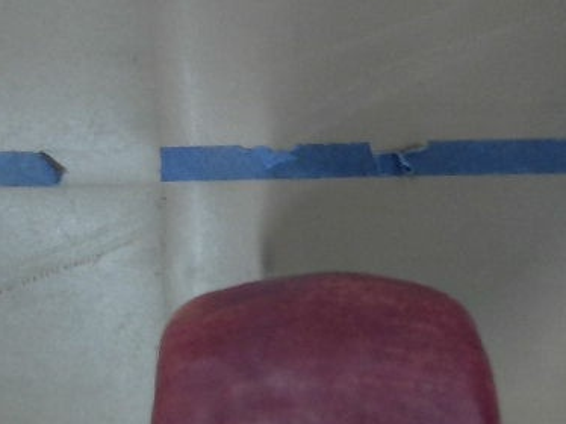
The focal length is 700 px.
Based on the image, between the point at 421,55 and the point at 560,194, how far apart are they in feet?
0.185

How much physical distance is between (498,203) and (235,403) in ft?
0.357

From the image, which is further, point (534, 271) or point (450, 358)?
point (534, 271)

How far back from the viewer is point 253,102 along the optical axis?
0.193 metres

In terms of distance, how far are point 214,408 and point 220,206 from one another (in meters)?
0.085

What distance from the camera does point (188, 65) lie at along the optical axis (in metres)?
0.191

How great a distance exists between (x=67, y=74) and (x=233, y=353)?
101 millimetres

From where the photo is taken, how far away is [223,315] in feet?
0.458

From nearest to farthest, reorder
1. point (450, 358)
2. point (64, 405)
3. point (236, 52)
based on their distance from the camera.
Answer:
point (450, 358)
point (236, 52)
point (64, 405)

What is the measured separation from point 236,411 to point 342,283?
3.7 cm

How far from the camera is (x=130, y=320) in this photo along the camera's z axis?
0.213 m

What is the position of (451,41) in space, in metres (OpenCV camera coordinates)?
(0.044, -0.045, 0.188)

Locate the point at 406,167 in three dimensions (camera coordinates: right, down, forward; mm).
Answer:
(34, -12, 198)

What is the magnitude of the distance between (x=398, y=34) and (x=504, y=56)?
0.094 feet

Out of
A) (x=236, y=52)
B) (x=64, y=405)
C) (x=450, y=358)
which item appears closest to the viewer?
(x=450, y=358)

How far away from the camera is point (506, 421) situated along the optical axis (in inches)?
8.74

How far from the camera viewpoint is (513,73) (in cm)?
19.0

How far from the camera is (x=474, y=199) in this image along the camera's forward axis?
201 millimetres

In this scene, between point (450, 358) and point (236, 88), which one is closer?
point (450, 358)

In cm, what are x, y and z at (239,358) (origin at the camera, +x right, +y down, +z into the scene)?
(-0.8, 2.7, 13.0)

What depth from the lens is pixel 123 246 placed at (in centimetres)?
20.6

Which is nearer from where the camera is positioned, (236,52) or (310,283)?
(310,283)

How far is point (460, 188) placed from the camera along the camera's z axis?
20.0 cm
